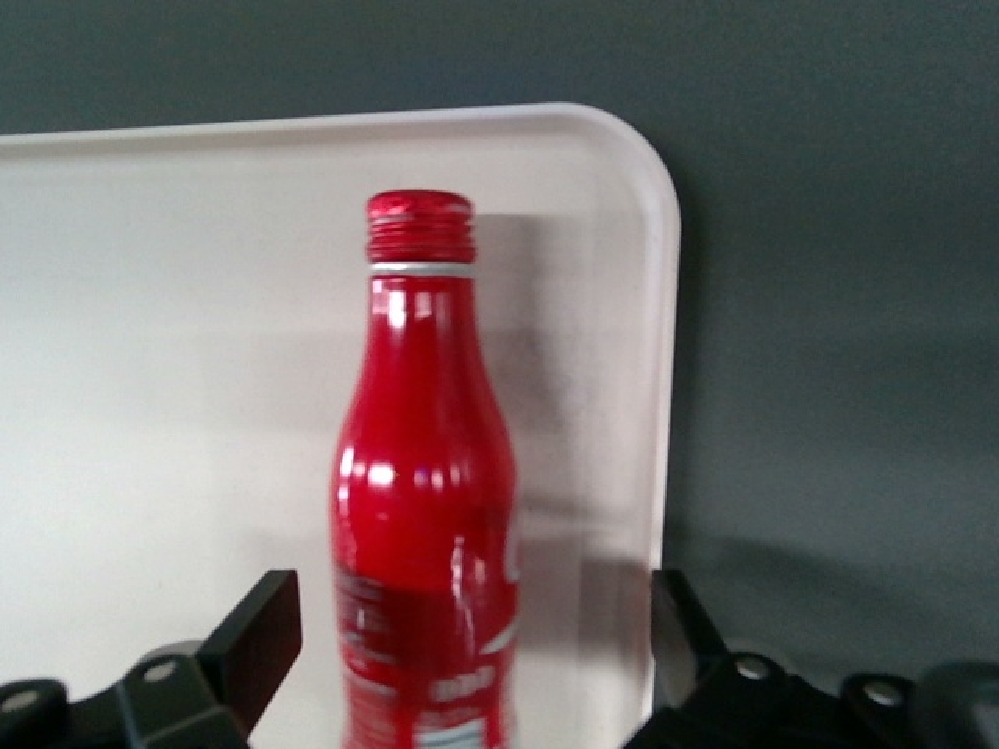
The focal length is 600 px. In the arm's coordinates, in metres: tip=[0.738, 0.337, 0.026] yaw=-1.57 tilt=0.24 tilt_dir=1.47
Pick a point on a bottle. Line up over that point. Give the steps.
Bottle: pixel (422, 492)
Where the gripper would land: (470, 579)
Gap right in the picture ~ -0.011 m
Gap up in the picture ~ 0.024 m
Picture right, in the arm's axes = (cos(yaw), sin(yaw)) = (cos(-1.57), sin(-1.57)) = (0.001, -1.000)
Picture up, in the arm's axes = (-sin(yaw), cos(yaw)) = (1.000, 0.001)
Move = gap right * picture right + gap up * picture up = -0.011 * (0.001, -1.000) + 0.024 * (1.000, 0.001) = (0.024, 0.011) m
Target = tip + move = (0.738, 0.337) + (0.024, 0.011) = (0.762, 0.348) m
Length of the move = sqrt(0.024**2 + 0.011**2) = 0.026 m
Lined up to begin with (within 0.02 m)? 0.026 >= 0.02, so no
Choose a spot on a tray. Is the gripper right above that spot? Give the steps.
Tray: pixel (184, 272)
Where the gripper would land: (470, 579)
Gap right in the picture ~ -0.118 m
Gap up in the picture ~ 0.086 m
Picture right, in the arm's axes = (cos(yaw), sin(yaw)) = (cos(-1.57), sin(-1.57)) = (0.001, -1.000)
Picture up, in the arm's axes = (-sin(yaw), cos(yaw)) = (1.000, 0.001)
Move = gap right * picture right + gap up * picture up = -0.118 * (0.001, -1.000) + 0.086 * (1.000, 0.001) = (0.086, 0.118) m
Target = tip + move = (0.738, 0.337) + (0.086, 0.118) = (0.824, 0.455) m
Length of the move = sqrt(0.086**2 + 0.118**2) = 0.146 m
Lined up (within 0.02 m)? 0.146 >= 0.02, so no
